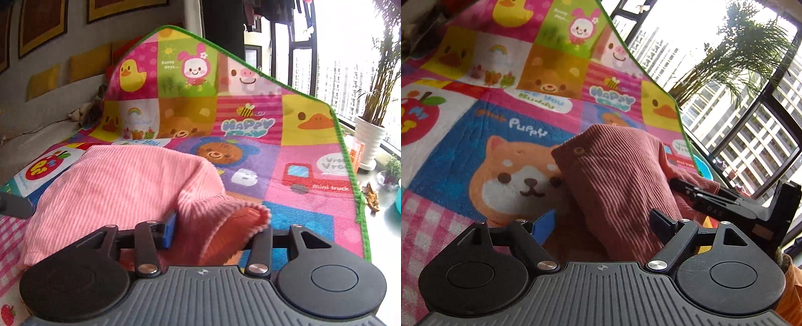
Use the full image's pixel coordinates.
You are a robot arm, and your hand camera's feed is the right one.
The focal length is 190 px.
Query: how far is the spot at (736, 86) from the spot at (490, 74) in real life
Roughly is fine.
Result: Approx. 1.98 meters
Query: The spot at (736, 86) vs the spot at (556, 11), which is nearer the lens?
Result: The spot at (556, 11)
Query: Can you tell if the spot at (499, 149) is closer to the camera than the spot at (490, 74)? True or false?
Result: True
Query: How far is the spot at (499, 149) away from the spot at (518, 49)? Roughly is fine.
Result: Approx. 0.39 meters
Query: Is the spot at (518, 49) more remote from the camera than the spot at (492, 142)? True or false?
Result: True
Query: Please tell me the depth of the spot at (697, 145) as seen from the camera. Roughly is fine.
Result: Approx. 1.94 meters
